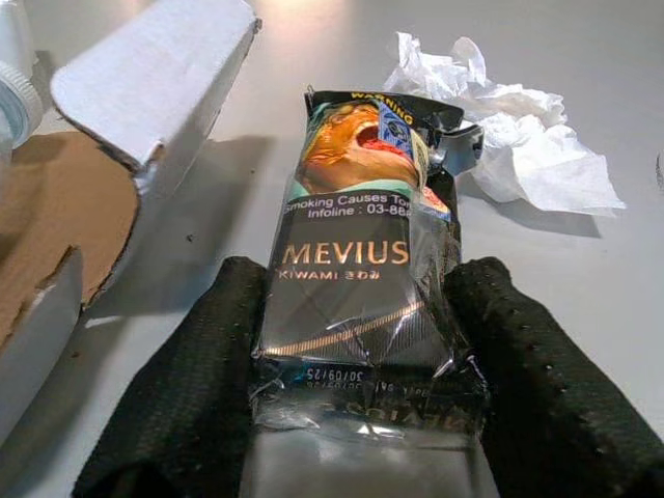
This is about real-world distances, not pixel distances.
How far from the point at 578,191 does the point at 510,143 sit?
25 millimetres

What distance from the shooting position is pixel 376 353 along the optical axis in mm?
72

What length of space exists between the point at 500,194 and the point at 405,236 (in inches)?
2.72

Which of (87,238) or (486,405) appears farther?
(87,238)

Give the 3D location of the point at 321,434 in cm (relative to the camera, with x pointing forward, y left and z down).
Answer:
(8.5, 0.2, 3.9)

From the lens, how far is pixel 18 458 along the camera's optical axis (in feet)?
0.260

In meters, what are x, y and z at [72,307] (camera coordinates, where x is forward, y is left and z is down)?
(0.091, 0.057, 0.014)

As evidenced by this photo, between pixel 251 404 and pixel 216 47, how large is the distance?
86 mm

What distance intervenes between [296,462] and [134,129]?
0.068 meters

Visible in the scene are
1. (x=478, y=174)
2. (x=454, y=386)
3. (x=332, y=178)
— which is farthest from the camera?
(x=478, y=174)

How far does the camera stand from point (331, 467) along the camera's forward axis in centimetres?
8.0

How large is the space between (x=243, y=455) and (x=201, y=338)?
2.5 cm

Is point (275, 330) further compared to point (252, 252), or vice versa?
point (252, 252)

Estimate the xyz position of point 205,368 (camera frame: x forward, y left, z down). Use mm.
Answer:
(61, 18, 18)

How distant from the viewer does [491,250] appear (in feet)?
0.423

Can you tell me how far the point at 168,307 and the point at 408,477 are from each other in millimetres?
68

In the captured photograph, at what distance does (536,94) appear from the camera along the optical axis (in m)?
0.147

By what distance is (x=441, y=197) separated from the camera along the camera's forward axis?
12.1 cm

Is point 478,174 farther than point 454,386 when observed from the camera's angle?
Yes

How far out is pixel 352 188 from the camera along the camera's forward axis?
0.316 ft

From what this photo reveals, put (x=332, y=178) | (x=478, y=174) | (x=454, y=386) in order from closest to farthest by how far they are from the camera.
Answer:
1. (x=454, y=386)
2. (x=332, y=178)
3. (x=478, y=174)

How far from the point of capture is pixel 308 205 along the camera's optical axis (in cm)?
9.6

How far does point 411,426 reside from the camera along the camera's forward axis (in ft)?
0.261
